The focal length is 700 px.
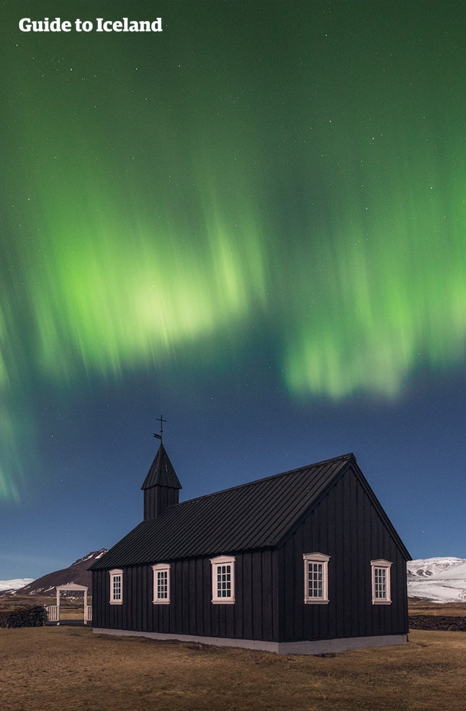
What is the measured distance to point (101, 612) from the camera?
35.8 meters

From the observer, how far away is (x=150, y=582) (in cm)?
3180

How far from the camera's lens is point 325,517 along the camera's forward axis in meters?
26.8

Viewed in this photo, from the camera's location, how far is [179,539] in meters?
32.1

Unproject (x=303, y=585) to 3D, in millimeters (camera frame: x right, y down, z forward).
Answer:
(2553, 8262, 25016)

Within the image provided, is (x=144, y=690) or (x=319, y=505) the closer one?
(x=144, y=690)

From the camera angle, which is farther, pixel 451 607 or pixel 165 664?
pixel 451 607

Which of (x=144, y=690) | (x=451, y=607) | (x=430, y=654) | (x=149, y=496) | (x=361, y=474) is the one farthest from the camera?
(x=451, y=607)

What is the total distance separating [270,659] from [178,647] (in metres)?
5.61

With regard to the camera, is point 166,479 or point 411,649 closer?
point 411,649

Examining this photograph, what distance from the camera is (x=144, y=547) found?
114 feet

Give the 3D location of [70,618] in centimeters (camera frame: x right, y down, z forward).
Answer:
(-1193, 1929, 5109)

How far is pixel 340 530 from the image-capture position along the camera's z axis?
2727cm

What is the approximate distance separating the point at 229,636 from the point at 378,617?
632 cm

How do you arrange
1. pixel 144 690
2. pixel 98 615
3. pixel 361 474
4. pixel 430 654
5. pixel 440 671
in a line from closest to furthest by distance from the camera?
pixel 144 690 < pixel 440 671 < pixel 430 654 < pixel 361 474 < pixel 98 615

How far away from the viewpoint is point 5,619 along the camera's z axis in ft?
142

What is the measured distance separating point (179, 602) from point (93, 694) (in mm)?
13768

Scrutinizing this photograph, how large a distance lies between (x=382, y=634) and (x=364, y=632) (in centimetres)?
113

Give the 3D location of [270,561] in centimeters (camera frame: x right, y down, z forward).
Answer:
(133, 730, 2464)

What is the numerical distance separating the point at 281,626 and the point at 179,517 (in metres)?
13.9

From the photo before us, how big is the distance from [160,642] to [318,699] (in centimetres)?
1540

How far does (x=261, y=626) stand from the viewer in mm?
24359

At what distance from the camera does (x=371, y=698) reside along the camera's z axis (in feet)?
49.8
